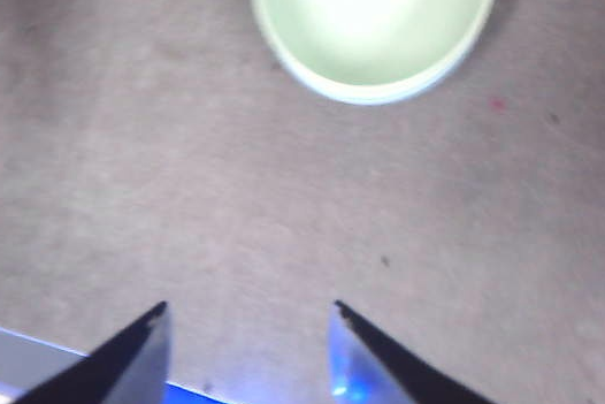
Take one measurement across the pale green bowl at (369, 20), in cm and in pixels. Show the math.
True size ~ 12.8 cm
Opposite edges: (258, 21), (485, 21)
Apparent size = 485 - 258 = 227 px
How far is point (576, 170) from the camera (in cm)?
34.6
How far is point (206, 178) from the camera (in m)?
0.399
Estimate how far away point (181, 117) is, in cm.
40.7
